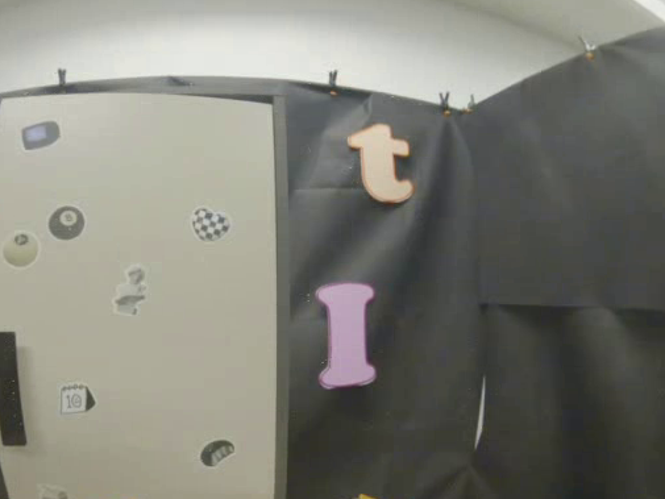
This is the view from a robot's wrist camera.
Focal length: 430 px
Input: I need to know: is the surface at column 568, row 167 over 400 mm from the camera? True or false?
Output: True
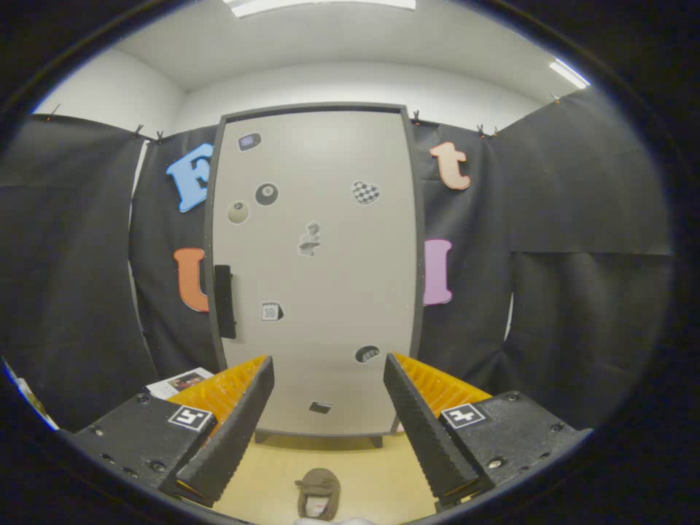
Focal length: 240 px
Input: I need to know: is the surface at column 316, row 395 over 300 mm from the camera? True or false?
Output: True
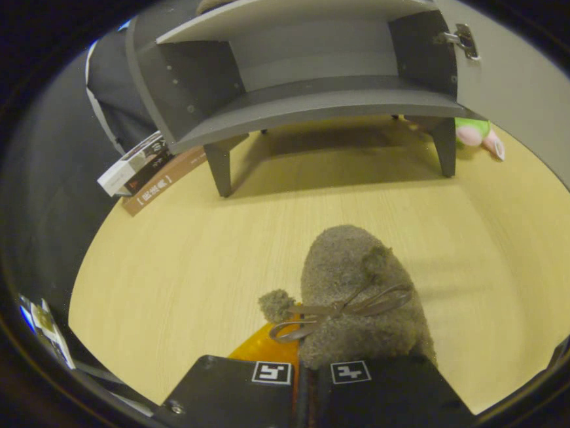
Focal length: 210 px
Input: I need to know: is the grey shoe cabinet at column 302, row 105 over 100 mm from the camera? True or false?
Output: True
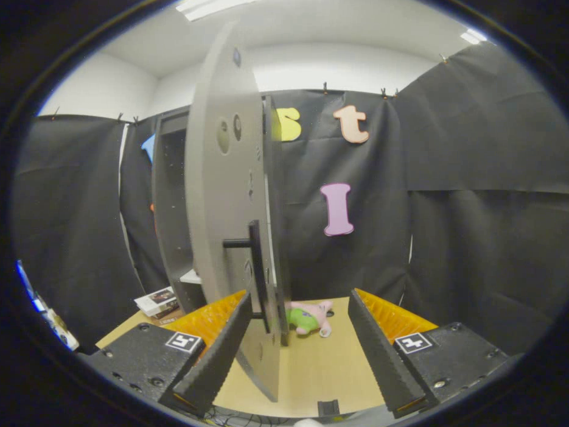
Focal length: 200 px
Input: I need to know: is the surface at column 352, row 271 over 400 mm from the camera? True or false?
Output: True
